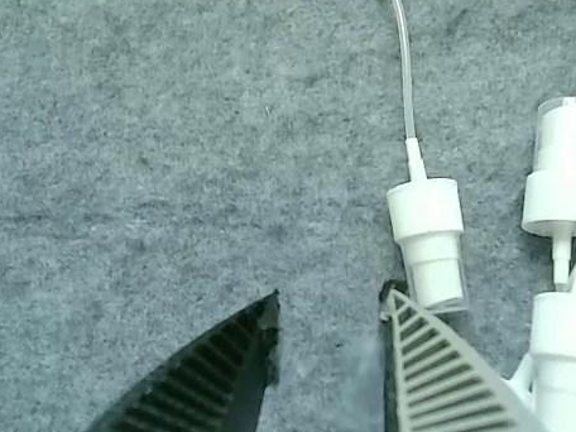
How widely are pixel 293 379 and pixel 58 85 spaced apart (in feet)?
0.485

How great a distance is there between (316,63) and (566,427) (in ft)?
0.473

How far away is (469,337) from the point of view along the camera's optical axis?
181mm

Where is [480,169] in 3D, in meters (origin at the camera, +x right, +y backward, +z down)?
(0.065, -0.194, -0.016)

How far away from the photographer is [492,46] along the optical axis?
0.204 m

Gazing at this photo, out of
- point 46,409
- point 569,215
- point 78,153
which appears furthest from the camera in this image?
point 78,153

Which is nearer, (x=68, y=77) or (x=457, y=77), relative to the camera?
(x=457, y=77)

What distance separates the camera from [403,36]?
204 millimetres

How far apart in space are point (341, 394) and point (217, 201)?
80 millimetres

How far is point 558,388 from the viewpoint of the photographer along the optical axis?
143 millimetres

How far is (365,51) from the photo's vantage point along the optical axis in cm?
21.2

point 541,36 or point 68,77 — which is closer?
point 541,36

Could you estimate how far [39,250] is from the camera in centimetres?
21.4

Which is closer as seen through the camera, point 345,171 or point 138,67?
point 345,171

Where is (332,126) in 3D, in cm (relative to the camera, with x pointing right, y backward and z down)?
(1.6, -20.6, -3.2)

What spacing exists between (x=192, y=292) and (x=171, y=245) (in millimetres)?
19

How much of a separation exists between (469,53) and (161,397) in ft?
0.538

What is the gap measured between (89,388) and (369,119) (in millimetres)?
136

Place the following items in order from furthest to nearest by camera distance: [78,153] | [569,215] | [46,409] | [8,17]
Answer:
[8,17]
[78,153]
[46,409]
[569,215]

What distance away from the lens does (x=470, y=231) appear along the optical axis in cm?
18.9

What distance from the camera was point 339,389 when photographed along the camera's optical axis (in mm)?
183

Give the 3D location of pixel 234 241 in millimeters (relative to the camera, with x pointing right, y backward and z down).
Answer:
(-19, -202, 9)

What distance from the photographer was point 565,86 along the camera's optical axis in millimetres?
196
